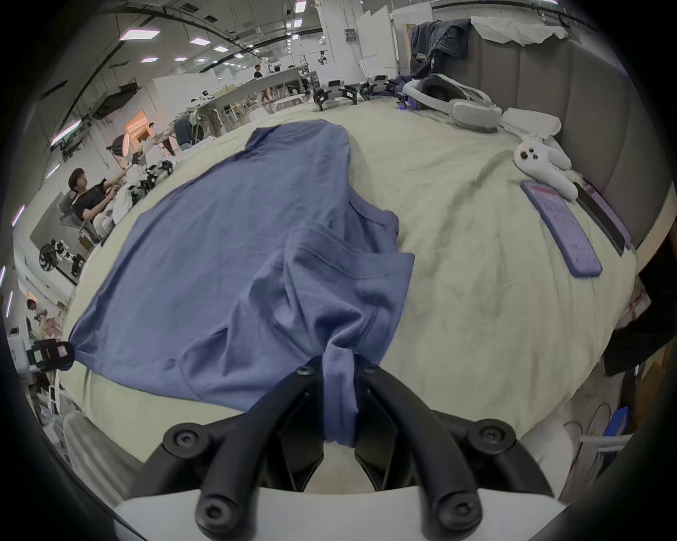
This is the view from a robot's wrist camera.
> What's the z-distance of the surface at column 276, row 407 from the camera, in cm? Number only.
5.9
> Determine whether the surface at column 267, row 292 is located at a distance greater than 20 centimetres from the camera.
No
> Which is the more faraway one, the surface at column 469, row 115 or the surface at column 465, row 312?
surface at column 469, row 115
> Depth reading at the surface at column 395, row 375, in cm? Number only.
11.3
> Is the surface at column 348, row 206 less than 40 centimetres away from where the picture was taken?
Yes
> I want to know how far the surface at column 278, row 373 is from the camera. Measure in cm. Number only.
11.1
